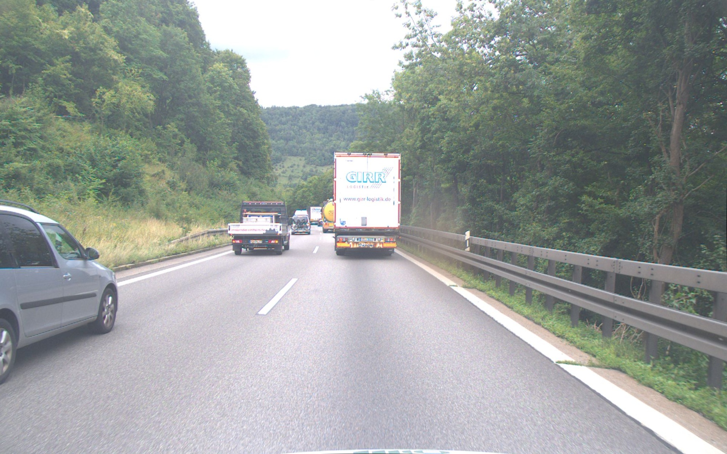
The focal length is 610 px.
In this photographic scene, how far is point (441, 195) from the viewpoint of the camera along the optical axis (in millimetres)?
54443

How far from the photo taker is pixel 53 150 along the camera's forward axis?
165 ft

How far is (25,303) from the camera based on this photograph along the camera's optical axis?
19.3ft

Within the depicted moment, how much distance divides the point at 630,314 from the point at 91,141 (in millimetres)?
59842

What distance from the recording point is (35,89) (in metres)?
51.8

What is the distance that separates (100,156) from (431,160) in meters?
27.1

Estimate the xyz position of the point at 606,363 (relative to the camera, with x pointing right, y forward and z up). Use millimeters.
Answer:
(2685, 6933, -1516)

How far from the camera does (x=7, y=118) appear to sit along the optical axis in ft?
152

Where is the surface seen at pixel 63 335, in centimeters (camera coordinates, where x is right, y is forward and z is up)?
(-332, 662, -115)

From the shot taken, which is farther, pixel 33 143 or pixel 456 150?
pixel 33 143

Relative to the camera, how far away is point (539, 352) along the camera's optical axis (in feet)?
24.0

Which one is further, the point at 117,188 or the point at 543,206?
the point at 117,188

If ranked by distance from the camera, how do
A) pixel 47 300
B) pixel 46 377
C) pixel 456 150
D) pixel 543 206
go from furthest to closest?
pixel 456 150 → pixel 543 206 → pixel 47 300 → pixel 46 377

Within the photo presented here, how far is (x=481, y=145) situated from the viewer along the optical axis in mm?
35133

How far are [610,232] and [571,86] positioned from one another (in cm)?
469

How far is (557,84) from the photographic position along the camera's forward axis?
2066cm

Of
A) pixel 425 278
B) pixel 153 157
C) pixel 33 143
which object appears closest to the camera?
pixel 425 278

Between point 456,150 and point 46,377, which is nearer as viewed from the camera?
point 46,377

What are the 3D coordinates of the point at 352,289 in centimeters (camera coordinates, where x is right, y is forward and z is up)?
(-38, 1358, -140)

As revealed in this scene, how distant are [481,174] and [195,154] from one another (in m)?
47.1

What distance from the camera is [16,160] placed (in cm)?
4149

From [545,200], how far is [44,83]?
52605 mm

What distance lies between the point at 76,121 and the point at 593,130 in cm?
5769
